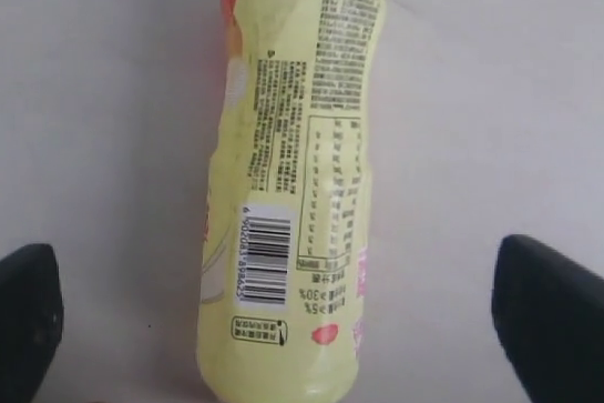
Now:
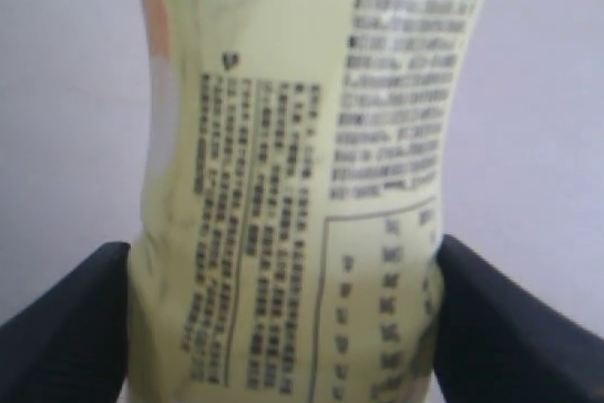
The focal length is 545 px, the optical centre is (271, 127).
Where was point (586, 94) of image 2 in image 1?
[586, 64]
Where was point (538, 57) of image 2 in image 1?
[542, 27]
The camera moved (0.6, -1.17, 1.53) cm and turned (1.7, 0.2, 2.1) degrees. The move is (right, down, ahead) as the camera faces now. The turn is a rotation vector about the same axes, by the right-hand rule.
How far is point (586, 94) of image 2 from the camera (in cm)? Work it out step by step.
In image 1: (586, 64)
Lens distortion: small
With the camera's turn undone = (586, 64) rotated by (-1.7, -0.2, -2.1) degrees = (580, 69)
Shift in y = 69 − 94 = -25 px
Pixels from centre = 69 − 127 = -58 px
Depth = (focal length × move down − pixels from centre × move ahead) ÷ shift = (545 × (-1.17) − (-58) × 1.53) ÷ (-25) = (-637.65 − (-88.74)) ÷ (-25) = -548.91 ÷ (-25) = 22.0 cm
